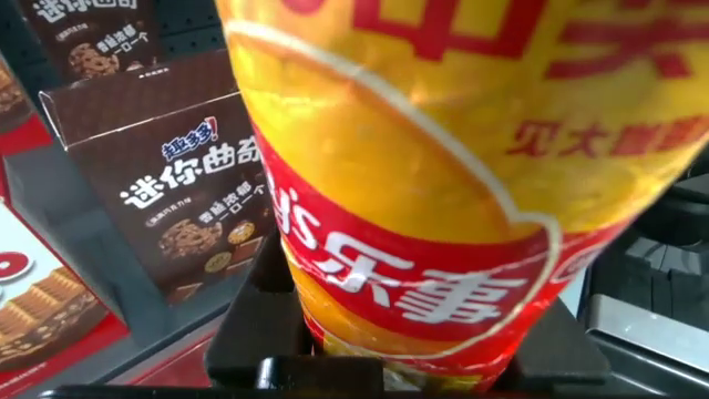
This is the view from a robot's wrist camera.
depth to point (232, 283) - 26.1 cm.
